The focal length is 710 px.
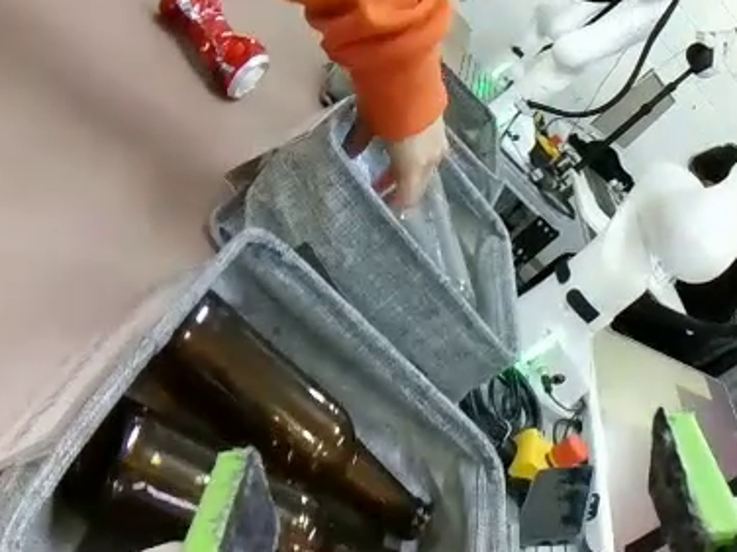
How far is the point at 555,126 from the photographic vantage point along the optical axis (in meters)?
2.573

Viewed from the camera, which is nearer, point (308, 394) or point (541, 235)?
point (308, 394)

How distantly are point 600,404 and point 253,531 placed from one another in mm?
1056

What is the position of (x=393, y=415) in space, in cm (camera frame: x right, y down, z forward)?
(1.5, 8.9, 44.6)

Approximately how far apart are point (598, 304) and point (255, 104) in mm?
574

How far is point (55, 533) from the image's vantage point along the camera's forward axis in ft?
0.857

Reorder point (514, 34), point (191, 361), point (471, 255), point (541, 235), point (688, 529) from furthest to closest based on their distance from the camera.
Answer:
point (514, 34)
point (541, 235)
point (471, 255)
point (191, 361)
point (688, 529)

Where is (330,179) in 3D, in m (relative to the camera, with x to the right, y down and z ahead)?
(-0.025, -0.062, 0.451)

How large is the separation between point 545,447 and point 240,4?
66.6cm

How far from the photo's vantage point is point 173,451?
11.05 inches

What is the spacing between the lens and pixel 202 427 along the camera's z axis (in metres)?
0.345

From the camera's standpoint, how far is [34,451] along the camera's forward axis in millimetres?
218

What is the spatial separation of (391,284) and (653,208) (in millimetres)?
585

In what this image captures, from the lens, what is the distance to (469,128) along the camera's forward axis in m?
1.059

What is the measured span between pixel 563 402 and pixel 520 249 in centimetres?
113.8

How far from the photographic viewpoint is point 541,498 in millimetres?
735

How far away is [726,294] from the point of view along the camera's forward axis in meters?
2.429

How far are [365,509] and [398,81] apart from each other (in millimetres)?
292

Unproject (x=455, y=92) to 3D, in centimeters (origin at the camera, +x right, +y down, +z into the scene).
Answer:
(12.9, -27.6, 103.8)

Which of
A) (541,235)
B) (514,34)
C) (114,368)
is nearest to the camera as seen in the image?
(114,368)

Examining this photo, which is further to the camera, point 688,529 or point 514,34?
point 514,34

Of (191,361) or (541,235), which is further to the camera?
(541,235)

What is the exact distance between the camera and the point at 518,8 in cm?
316.8
